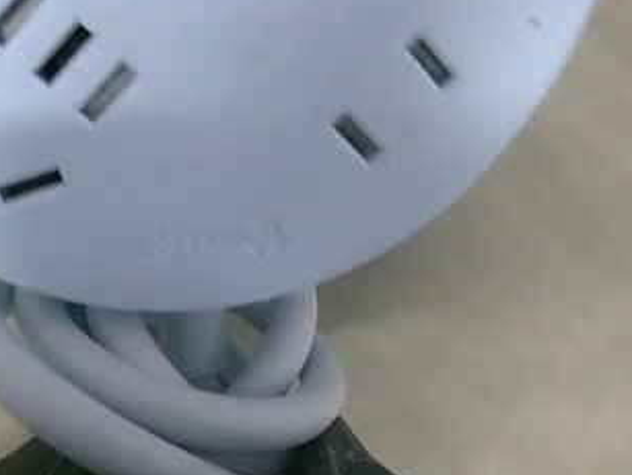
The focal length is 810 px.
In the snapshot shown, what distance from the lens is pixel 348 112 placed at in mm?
86

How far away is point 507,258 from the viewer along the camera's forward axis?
172mm

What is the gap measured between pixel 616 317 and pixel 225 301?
4.93 inches

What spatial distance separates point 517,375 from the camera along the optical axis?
0.192 metres

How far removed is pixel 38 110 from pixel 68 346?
32 mm

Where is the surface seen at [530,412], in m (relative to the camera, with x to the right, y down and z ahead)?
(0.053, 0.043, 0.200)

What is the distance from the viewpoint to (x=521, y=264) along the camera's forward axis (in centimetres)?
17.4

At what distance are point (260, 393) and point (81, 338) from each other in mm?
27

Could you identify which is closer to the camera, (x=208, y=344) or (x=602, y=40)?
(x=208, y=344)

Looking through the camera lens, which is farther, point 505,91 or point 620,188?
point 620,188

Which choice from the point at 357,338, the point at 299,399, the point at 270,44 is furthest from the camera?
the point at 357,338

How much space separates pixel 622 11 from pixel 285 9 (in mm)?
92

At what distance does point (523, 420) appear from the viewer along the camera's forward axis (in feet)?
0.660

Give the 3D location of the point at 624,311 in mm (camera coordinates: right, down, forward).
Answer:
(71, 17, 190)

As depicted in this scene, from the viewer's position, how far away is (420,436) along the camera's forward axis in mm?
194

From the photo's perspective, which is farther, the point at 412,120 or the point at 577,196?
the point at 577,196

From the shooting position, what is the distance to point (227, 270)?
93 millimetres

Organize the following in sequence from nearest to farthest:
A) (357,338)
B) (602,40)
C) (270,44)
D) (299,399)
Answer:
(270,44) → (299,399) → (602,40) → (357,338)

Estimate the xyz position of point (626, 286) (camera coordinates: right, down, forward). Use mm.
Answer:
(69, 11, 186)

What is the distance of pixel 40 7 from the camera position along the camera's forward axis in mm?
75

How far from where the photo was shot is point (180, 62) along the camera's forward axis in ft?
0.262

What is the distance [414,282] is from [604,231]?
42 millimetres

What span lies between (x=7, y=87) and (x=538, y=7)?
0.175ft
